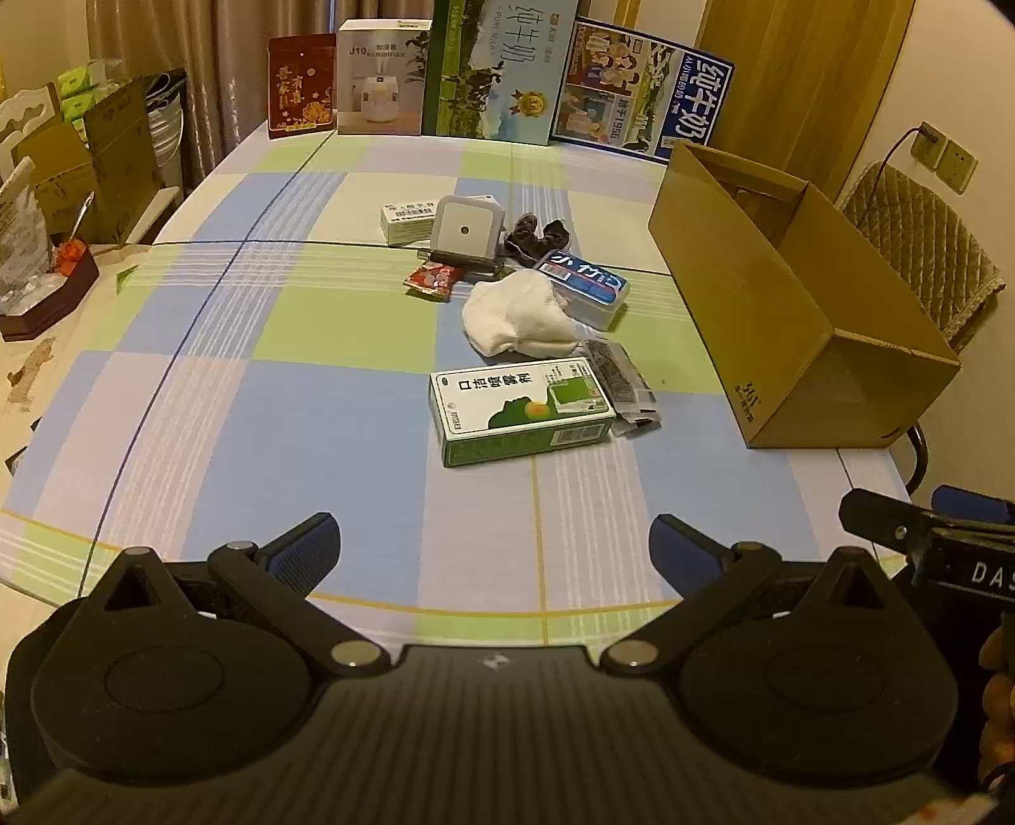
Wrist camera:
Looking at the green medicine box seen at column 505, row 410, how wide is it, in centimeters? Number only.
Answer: 6.3
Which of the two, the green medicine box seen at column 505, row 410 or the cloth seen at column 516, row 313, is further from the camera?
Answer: cloth
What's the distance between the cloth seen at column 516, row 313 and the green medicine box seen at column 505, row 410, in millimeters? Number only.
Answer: 86
